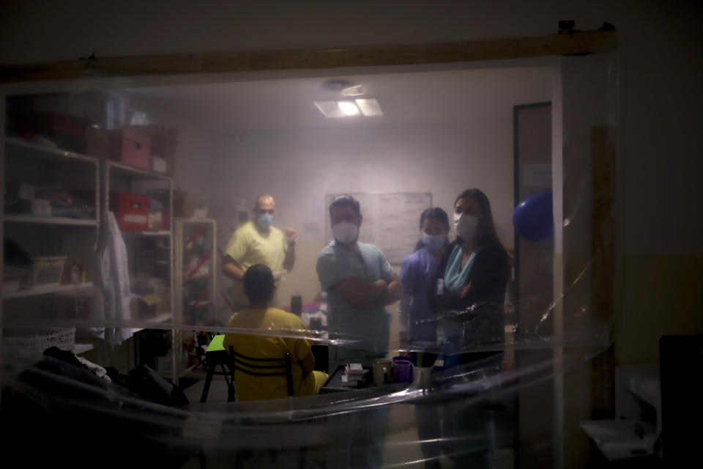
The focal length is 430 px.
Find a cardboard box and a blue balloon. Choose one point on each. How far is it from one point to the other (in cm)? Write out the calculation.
Cardboard box: pixel (160, 143), depth ~ 221.7 cm
Blue balloon: pixel (534, 217), depth ~ 201.2 cm
Difference across the image ~ 187.5 cm
Depth difference = 221.7 - 201.2 = 20.5 cm
Total distance = sqrt(difference across the image**2 + depth difference**2) = sqrt(187.5**2 + 20.5**2) = 188.6 cm
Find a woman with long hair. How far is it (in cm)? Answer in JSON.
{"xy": [474, 273], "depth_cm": 204.8}
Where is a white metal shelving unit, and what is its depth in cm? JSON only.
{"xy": [135, 239], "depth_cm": 222.1}
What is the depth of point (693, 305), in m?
1.993
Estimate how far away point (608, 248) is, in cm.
196.9
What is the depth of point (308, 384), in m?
2.296
